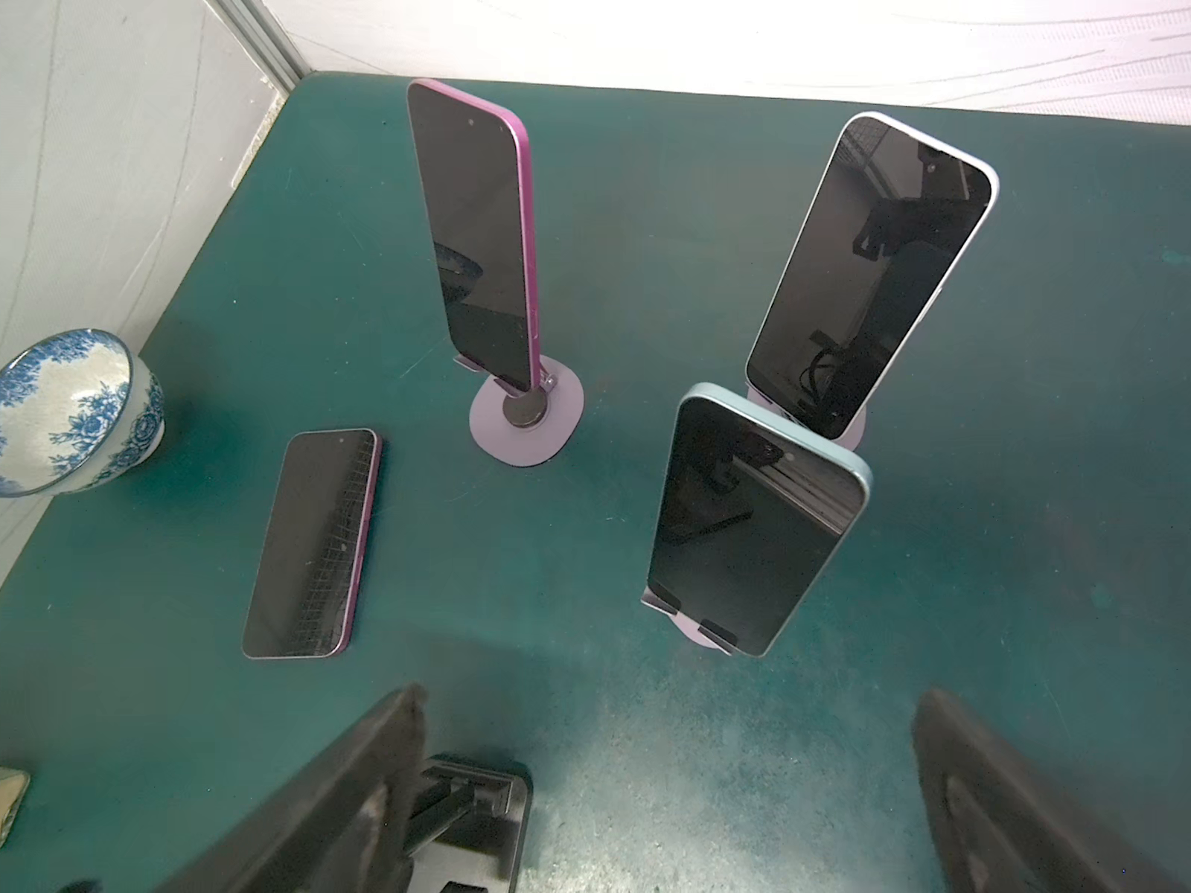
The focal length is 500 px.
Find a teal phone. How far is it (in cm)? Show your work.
Location: (749, 526)
Endpoints: (663, 491), (822, 571)
Size in the image = sqrt((822 - 663)**2 + (571 - 491)**2) = 178 px
Actual size ~ 7.0 cm
Distance from the camera = focal length * actual size / size in the image = 500 * 7.0 / 178 = 19.7 cm
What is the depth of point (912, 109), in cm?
45.5
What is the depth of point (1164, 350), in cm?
35.1
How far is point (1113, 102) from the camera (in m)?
0.44
